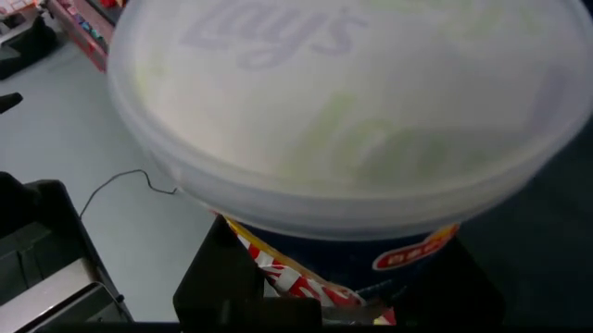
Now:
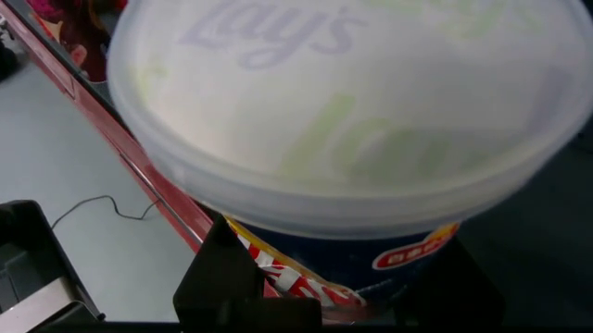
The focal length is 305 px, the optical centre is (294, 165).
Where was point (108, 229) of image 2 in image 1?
[141, 203]
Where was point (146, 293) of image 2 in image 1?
[177, 264]
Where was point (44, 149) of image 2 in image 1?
[81, 124]
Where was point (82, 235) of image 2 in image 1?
[116, 207]
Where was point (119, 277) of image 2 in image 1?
[151, 248]
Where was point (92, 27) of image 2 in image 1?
out of view
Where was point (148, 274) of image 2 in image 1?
[178, 246]
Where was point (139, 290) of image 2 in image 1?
[170, 261]
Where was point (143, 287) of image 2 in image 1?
[173, 258]
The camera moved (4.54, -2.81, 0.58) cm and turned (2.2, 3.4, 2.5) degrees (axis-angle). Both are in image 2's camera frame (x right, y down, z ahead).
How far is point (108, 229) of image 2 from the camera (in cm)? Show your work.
In image 1: (141, 203)
Lens distortion: small
With the camera's turn undone = (141, 203) rotated by (-2.2, -3.4, -2.5) degrees = (119, 224)
Shift in x = 119 - 108 = 11 px
Pixels from centre = 119 - 294 = -175 px
Depth = (focal length * move right - pixels from centre * move ahead) / shift = (305 * 4.54 - (-175) * 0.58) / 11 = (1384.7 - (-101.5)) / 11 = 1486.2 / 11 = 135.1 cm
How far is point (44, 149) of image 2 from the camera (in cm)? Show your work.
In image 1: (81, 124)
Lens distortion: small
With the camera's turn undone = (81, 124) rotated by (-2.2, -3.4, -2.5) degrees = (52, 144)
Shift in x = 52 - 44 = 8 px, too small to triangulate
Depth ≈ 172.3 cm
